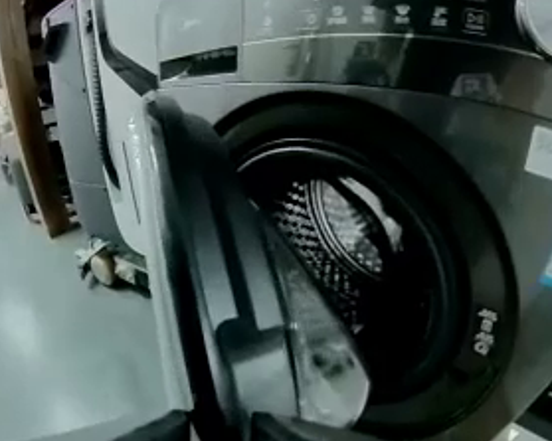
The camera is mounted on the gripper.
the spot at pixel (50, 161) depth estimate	135.3 cm
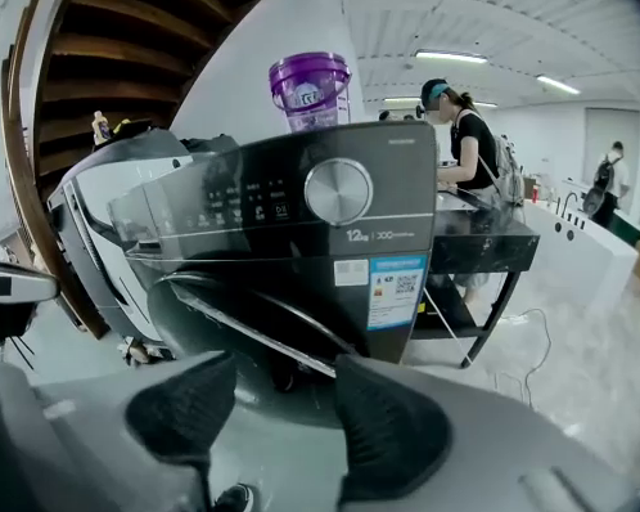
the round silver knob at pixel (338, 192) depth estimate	18.1 cm
